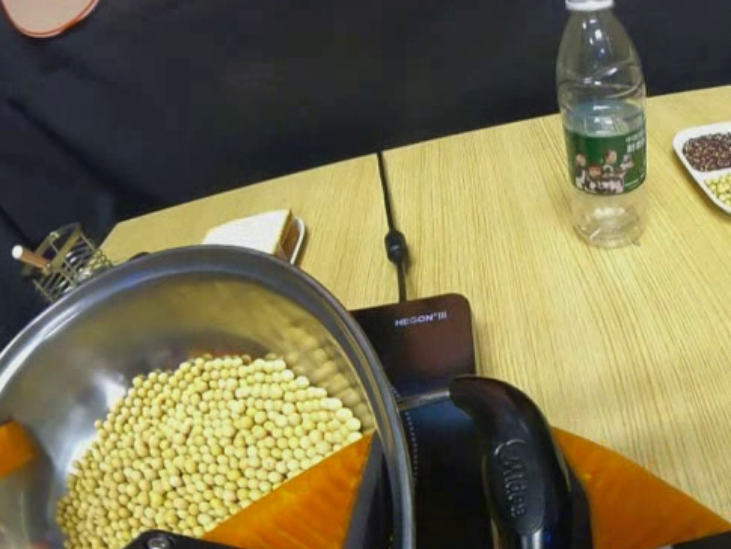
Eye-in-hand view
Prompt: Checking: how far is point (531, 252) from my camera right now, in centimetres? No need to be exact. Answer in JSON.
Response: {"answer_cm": 36}

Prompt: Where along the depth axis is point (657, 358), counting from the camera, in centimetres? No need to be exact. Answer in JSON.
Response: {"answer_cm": 25}

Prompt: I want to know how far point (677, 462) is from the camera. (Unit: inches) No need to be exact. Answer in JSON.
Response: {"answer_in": 8}

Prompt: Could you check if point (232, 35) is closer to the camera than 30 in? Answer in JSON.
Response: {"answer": true}

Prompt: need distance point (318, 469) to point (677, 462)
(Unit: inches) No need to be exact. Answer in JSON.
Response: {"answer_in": 8}

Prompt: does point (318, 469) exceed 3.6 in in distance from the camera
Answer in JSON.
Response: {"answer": true}

